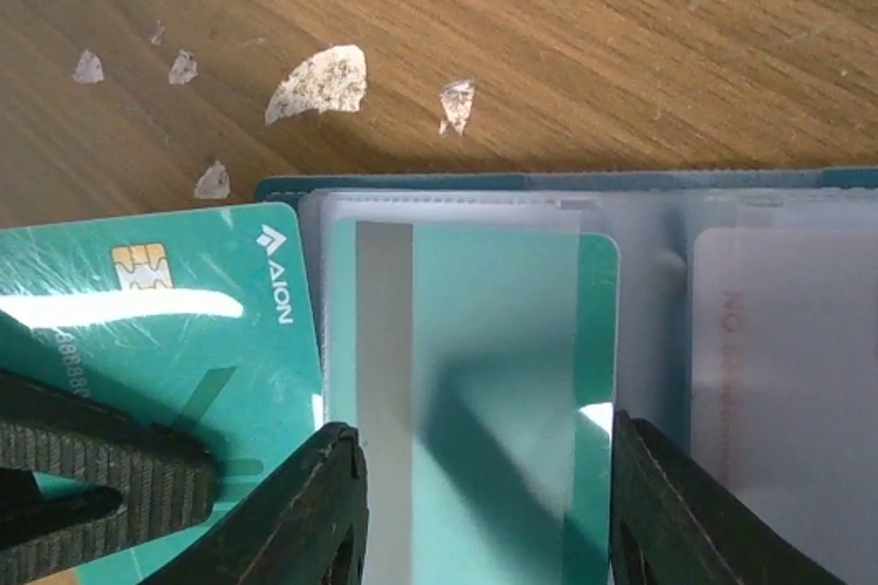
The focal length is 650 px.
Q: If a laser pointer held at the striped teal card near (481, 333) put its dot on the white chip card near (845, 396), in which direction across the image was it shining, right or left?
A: right
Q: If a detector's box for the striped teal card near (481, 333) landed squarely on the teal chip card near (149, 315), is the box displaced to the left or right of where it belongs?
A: left
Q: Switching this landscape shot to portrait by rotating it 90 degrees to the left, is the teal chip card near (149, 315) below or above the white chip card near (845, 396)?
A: below
